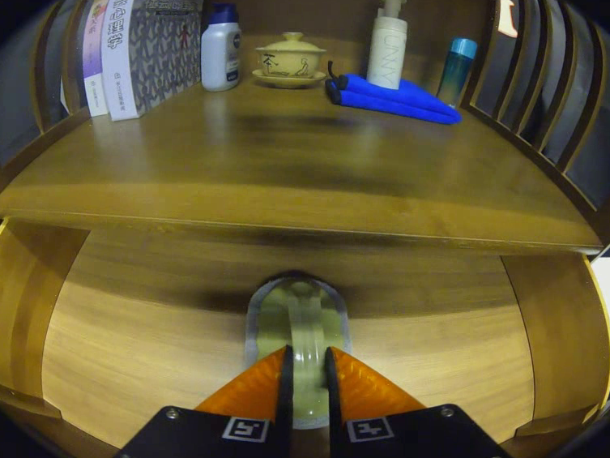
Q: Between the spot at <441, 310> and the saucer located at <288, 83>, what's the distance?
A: About 30.4 cm.
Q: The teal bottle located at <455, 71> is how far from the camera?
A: About 23.6 cm.
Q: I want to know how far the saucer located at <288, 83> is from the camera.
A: About 25.1 cm.
